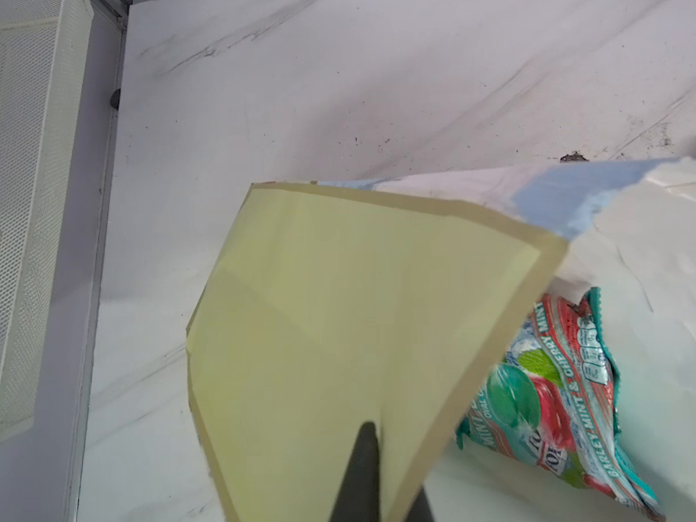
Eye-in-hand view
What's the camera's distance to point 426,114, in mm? ~415 millimeters
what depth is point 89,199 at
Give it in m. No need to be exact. ~0.49 meters
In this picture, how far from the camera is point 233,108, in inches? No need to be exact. ~18 inches
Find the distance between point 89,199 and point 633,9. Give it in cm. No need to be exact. ~65 centimeters
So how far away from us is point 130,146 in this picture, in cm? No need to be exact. ~49 centimeters
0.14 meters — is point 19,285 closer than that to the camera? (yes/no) no
